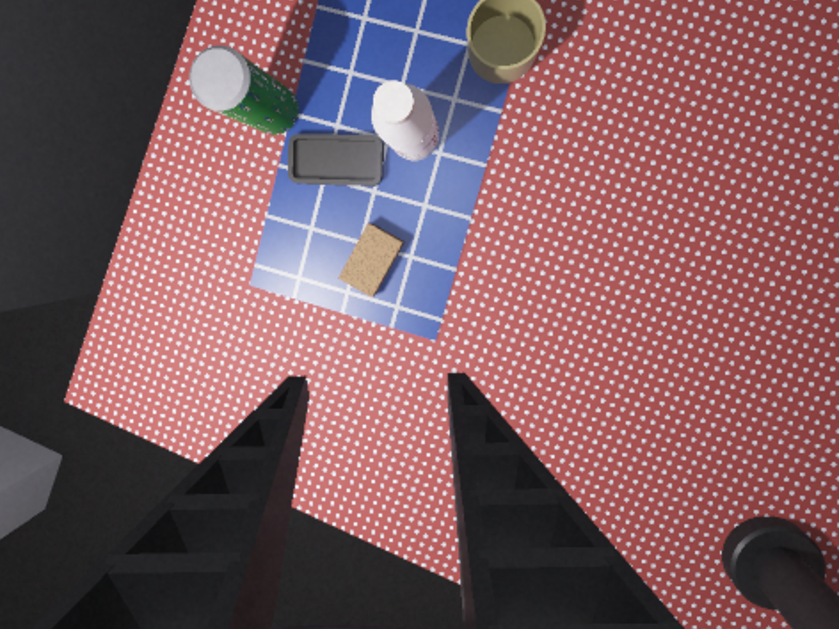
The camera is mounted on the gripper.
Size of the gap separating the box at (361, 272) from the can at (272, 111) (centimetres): 13.2
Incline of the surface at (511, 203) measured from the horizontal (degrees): 0
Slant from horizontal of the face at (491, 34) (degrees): 0
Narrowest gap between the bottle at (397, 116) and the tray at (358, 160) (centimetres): 0.9
